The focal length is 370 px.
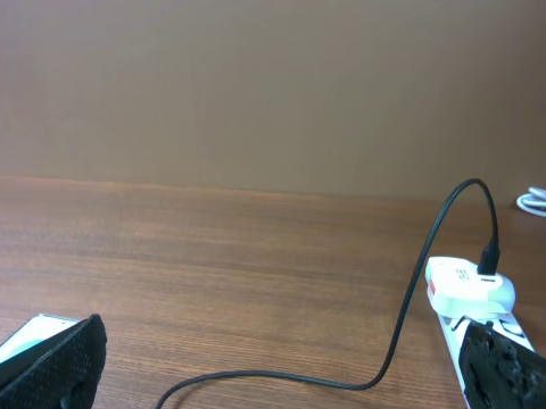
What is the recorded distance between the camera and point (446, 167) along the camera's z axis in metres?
0.596

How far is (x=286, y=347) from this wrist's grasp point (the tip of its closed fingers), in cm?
25.7

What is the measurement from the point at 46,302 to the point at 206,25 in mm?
427

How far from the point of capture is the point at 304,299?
1.287 feet

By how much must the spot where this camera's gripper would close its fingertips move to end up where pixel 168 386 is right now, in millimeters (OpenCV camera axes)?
(-86, 112, 202)

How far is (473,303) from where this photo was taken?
31.5cm

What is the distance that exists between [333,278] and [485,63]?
389 millimetres

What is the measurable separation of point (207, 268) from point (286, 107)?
29.1 cm

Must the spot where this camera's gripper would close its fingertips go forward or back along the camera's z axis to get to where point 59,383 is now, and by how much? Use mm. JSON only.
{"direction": "back", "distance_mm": 17}

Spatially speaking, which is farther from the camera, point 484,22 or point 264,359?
point 484,22

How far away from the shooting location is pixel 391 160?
60.3 cm

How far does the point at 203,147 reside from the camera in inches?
25.05

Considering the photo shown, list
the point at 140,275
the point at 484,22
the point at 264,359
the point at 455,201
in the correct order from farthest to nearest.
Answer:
the point at 455,201, the point at 484,22, the point at 140,275, the point at 264,359

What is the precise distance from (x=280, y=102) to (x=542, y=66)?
38.4 cm

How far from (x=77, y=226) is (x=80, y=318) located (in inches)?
8.12

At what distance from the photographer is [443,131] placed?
57.2 cm

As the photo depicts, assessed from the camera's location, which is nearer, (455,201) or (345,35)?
(345,35)

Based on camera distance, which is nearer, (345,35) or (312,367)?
(312,367)

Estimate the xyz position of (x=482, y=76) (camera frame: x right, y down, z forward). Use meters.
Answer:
(0.310, -0.189, 0.531)

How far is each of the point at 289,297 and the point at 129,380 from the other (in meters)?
0.170

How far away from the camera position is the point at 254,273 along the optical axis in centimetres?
43.5

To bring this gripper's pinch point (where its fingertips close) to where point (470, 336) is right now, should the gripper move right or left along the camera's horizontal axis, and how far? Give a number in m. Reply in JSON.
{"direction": "right", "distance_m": 0.046}

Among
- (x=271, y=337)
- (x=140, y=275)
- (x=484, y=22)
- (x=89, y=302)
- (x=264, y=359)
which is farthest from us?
(x=484, y=22)

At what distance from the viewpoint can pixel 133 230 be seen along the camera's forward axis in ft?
1.730

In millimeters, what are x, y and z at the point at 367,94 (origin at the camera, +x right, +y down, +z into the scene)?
(147, -169, 564)

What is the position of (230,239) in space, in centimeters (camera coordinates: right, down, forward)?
(-5.7, 4.7, 50.5)

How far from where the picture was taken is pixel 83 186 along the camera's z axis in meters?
0.663
